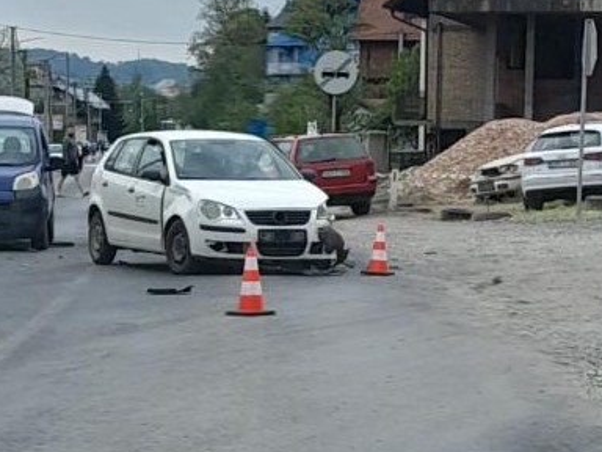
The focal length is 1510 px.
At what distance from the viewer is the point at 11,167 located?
20.6 meters

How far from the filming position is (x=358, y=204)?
28.3 metres

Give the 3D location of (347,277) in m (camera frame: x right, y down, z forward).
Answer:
(0.50, 0.55, 16.35)

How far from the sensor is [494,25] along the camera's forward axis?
44456 mm

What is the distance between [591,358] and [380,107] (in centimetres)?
5424

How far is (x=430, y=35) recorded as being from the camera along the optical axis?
4922 cm

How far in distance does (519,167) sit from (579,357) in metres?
17.5

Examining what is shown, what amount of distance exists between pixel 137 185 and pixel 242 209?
197 centimetres

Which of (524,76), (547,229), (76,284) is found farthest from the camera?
(524,76)

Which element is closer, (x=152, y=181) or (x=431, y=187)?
(x=152, y=181)

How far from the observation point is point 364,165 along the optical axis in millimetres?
27900

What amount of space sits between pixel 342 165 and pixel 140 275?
11129 mm

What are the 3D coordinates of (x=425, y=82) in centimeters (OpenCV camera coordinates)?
(410, -473, 4966)

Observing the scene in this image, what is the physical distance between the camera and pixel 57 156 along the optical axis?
2281 centimetres

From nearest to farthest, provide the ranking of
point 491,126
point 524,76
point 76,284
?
point 76,284 → point 491,126 → point 524,76

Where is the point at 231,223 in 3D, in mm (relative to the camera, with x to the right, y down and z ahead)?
(-742, -25, 16005)

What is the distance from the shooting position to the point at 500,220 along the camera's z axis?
24841 mm

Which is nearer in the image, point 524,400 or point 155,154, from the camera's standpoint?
point 524,400

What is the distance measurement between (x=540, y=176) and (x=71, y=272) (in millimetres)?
11112

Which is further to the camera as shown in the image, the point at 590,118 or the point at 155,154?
the point at 590,118

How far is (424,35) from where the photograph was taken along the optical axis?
167 feet

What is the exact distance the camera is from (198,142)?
58.2 feet

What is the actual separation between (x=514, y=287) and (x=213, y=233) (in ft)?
10.6
